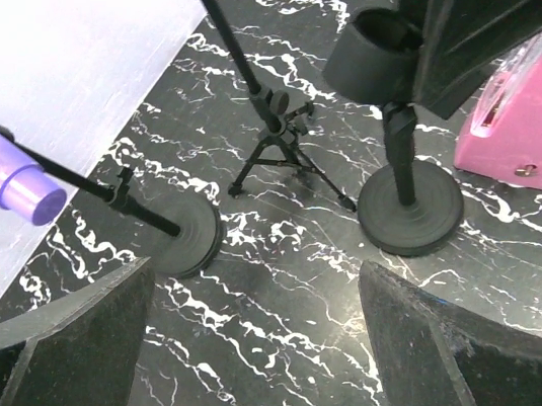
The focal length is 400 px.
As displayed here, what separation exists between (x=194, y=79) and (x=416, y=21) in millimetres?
428

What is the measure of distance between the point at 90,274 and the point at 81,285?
1.9cm

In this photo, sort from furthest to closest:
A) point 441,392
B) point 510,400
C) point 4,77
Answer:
point 4,77, point 441,392, point 510,400

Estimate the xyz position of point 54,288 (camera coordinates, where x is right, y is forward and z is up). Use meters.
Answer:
(-0.311, 0.553, -0.122)

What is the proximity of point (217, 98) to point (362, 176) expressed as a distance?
0.819 ft

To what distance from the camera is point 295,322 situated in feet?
1.439

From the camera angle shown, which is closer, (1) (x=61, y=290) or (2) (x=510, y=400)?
(2) (x=510, y=400)

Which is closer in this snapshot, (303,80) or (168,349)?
(168,349)

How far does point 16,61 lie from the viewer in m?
0.472

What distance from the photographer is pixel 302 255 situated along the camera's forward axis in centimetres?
46.4

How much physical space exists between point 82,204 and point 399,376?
23.07 inches

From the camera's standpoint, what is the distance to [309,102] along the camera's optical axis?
527 millimetres

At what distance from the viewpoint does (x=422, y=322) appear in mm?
92

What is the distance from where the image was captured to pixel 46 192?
206 mm

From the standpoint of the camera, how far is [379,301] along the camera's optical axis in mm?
125

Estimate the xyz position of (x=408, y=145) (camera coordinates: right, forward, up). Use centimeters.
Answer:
(10.7, 31.4, 4.5)

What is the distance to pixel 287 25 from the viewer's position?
598 millimetres

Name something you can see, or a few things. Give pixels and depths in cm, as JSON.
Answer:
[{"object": "tripod legs", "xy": [290, 154], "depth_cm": 45.8}, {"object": "round-base stand", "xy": [410, 210], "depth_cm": 42.6}]
